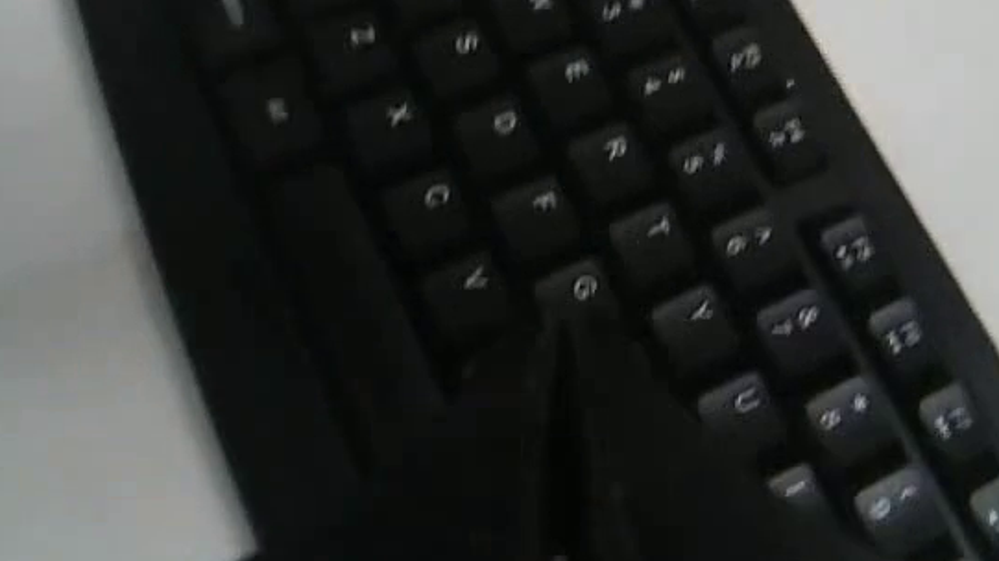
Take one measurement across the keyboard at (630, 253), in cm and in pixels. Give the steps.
True size ≈ 14.3 cm
Edge pixels: (236, 485), (858, 120)
Apparent size = √((858 − 236)² + (485 − 120)²) = 721 px
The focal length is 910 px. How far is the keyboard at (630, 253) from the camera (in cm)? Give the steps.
Distance from the camera = focal length × true size / apparent size = 910 × 14.3 / 721 = 18.0 cm
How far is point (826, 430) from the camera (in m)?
0.17
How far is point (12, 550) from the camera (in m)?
0.16
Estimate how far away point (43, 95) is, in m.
0.19
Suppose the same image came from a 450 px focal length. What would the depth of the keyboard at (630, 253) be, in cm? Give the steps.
Distance from the camera = focal length × true size / apparent size = 450 × 14.3 / 721 = 8.9 cm
